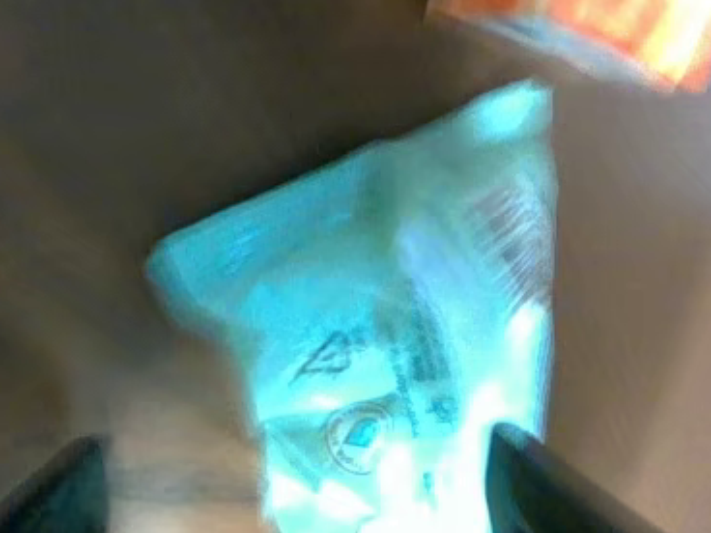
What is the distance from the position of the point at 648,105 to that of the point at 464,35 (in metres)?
0.085

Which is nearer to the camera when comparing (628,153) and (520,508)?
(520,508)

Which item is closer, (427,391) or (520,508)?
(520,508)

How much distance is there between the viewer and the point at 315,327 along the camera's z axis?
0.098m

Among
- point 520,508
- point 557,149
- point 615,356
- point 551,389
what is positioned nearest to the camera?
point 520,508

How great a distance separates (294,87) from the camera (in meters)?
0.099

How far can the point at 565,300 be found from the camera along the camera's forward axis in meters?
0.195

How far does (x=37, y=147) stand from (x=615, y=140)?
15.1 centimetres

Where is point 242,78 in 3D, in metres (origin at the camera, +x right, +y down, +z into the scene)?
(-0.017, -0.028, 0.092)

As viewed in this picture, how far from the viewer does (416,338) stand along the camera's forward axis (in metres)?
0.103

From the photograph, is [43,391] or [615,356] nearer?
[43,391]

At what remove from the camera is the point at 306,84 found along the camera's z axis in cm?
10.1

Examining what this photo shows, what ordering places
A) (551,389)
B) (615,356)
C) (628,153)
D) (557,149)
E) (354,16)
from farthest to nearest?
(615,356) > (551,389) > (628,153) > (557,149) > (354,16)

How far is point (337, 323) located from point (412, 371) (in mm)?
15

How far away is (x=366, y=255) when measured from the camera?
0.100 metres

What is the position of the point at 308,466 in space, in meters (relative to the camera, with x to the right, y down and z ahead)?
(-0.008, 0.033, 0.104)

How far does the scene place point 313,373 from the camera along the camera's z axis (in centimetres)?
9.9

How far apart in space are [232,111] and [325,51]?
19 millimetres

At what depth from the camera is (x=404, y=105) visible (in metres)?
0.118

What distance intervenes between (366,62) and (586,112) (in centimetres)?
7.8

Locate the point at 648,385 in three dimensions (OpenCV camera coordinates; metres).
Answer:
(0.121, 0.050, 0.278)

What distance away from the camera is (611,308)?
0.722ft
